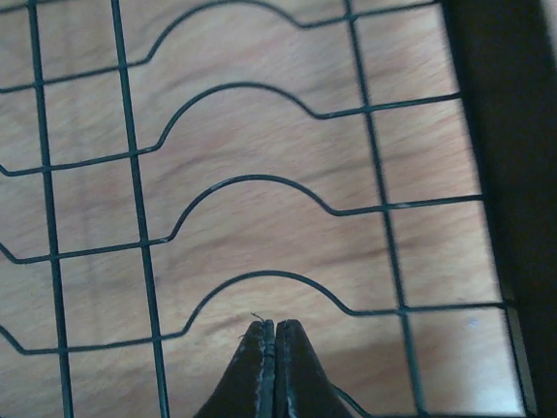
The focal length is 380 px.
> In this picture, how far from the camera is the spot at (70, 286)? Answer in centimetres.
About 17.2 centimetres.
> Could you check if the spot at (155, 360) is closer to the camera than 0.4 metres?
Yes.
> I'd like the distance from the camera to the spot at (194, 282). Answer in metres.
The spot at (194, 282) sits about 0.165 metres away.
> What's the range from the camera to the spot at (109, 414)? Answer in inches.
Around 6.5 inches.
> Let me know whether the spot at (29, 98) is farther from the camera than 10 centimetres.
Yes.
